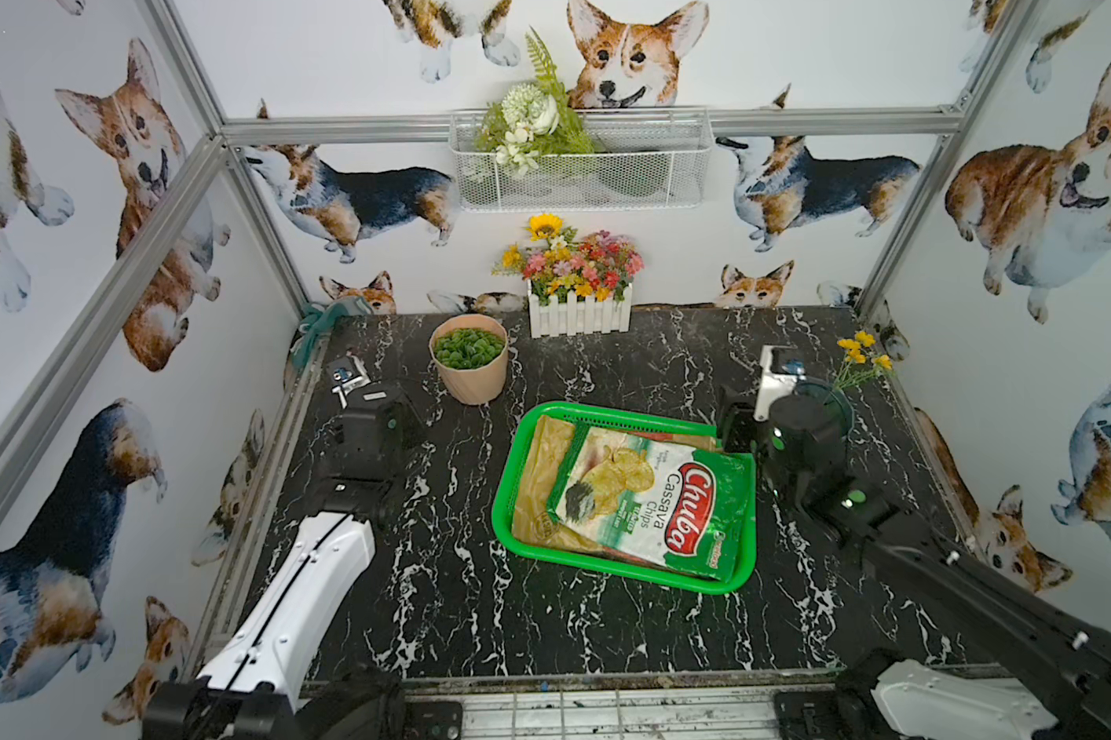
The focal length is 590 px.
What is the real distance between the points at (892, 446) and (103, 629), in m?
1.186
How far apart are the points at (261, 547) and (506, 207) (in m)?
0.660
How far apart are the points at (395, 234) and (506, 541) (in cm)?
62.8
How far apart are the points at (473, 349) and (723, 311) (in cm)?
55.7
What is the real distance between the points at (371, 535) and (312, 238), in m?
0.744
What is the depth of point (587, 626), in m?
0.842
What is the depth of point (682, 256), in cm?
116.5
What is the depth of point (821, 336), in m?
1.204
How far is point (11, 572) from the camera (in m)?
0.581
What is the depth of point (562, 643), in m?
0.829
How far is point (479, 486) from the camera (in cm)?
98.7
